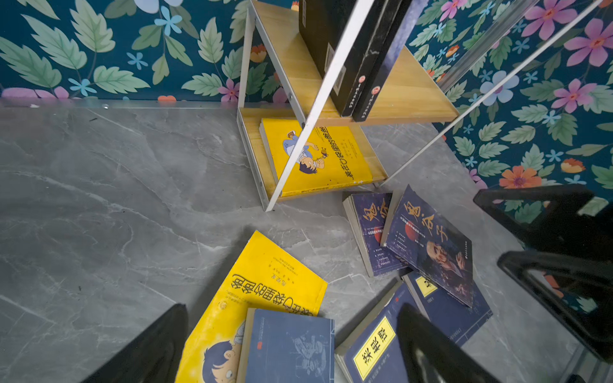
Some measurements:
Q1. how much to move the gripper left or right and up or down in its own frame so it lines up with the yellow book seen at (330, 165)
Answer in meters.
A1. right by 0.08 m and down by 0.05 m

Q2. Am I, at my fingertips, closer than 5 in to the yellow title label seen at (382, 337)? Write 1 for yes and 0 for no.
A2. 0

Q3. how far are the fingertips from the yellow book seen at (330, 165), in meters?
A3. 0.34 m

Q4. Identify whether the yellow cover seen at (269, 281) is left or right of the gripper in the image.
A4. left

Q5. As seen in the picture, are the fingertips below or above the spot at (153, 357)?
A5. above

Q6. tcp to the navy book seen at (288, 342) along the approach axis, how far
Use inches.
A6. 4 in

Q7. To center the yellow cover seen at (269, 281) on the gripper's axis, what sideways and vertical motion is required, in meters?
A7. left by 0.03 m and down by 0.16 m

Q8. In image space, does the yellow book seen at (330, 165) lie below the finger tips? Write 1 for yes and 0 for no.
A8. 0

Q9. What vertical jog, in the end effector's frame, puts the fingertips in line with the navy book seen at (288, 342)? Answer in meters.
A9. down by 0.19 m

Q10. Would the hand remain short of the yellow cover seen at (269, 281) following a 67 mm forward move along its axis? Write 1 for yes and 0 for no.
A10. 1

